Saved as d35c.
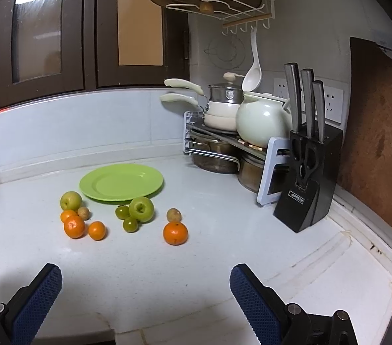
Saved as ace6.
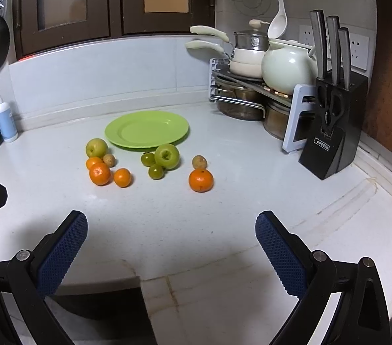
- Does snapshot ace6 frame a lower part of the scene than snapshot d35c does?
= yes
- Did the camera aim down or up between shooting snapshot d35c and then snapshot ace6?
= down
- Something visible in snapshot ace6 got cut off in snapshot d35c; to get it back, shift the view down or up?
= down
